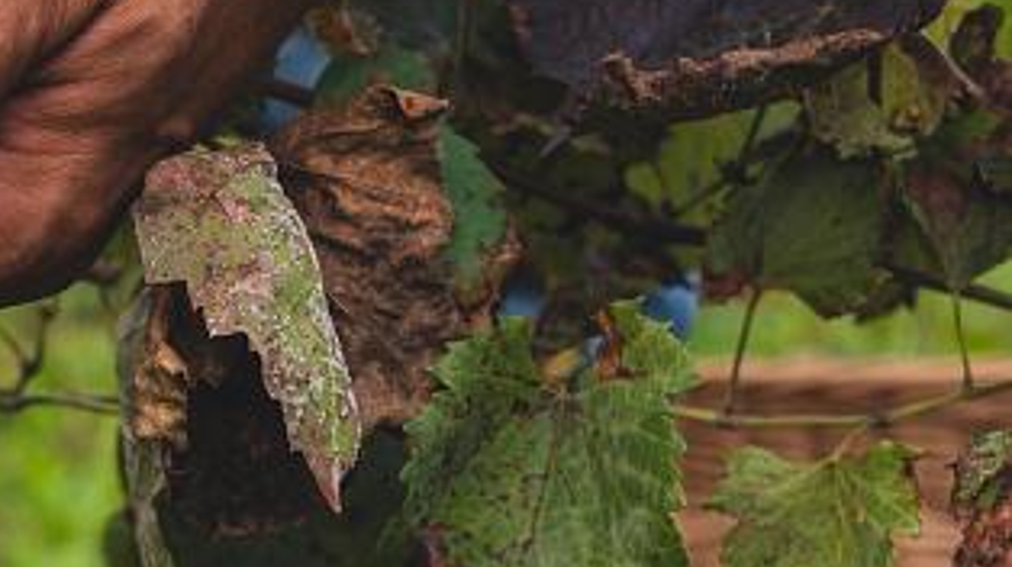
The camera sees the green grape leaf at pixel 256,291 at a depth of 69 centimeters.
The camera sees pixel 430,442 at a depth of 73 centimeters.
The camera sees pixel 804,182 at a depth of 80 centimeters.
